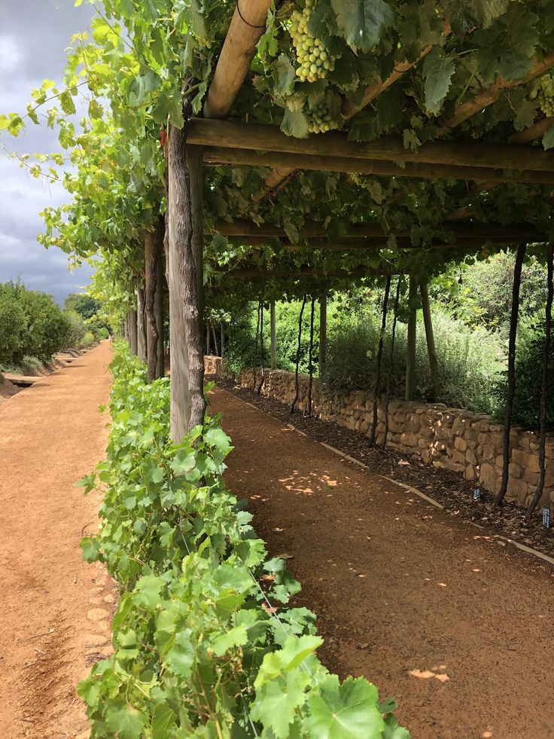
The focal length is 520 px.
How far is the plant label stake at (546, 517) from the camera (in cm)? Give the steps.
Endpoints: (546, 506), (546, 528)
Physical span ≈ 19.8 cm
Span in pixels = 528 - 506 = 22 px
Depth = focal length · physical span / span in pixels = 520 · 19.8 / 22 = 468.0 cm
